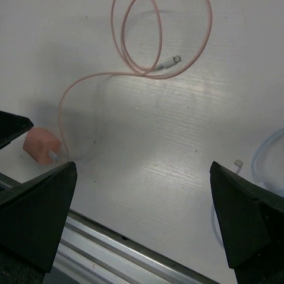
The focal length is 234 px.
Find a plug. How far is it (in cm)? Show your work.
Position in the image: (41, 146)
Opposite edges: (32, 157), (54, 135)
Size in pixels = √((54 - 32)² + (157 - 135)²) = 31 px
Actual size ≈ 4.5 cm
Depth = focal length · actual size / size in pixels = 234 · 4.5 / 31 = 34.0 cm
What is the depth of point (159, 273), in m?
0.29
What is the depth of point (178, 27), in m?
0.27
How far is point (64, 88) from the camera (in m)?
0.35
